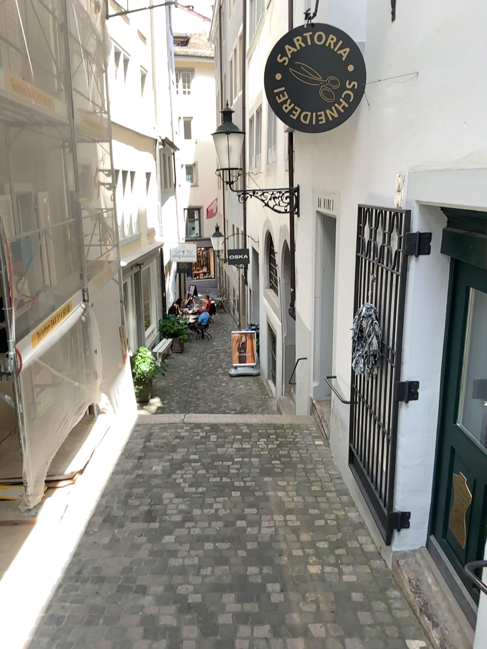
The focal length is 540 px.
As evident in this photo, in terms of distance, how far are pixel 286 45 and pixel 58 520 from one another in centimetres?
367

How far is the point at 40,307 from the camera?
4.50m

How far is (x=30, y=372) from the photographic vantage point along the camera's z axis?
164 inches

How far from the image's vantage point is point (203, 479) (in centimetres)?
491

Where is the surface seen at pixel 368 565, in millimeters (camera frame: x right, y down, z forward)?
(793, 1563, 3490)

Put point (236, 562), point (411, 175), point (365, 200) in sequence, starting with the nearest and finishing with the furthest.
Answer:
point (411, 175) → point (236, 562) → point (365, 200)

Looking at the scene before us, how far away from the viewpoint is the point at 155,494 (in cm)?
459

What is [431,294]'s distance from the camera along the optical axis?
9.80ft

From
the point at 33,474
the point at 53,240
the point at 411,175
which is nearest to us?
the point at 411,175

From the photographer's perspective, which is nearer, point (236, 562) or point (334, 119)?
point (334, 119)

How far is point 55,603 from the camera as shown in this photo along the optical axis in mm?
3121

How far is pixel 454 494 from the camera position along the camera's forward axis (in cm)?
300

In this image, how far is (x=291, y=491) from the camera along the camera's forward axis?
465 cm

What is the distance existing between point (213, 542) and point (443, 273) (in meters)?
2.40

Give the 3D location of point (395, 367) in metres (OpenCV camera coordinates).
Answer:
(0.88, 0.26, 3.15)

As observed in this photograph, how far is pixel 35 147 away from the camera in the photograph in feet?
14.1

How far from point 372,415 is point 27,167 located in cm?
317

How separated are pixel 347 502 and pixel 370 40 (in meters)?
3.41

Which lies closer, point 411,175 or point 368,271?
point 411,175

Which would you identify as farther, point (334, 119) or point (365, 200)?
point (365, 200)

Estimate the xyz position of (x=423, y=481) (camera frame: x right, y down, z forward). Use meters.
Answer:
(1.07, 0.95, 3.23)

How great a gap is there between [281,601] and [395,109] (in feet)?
9.52

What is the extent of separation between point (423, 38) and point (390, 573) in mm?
3011
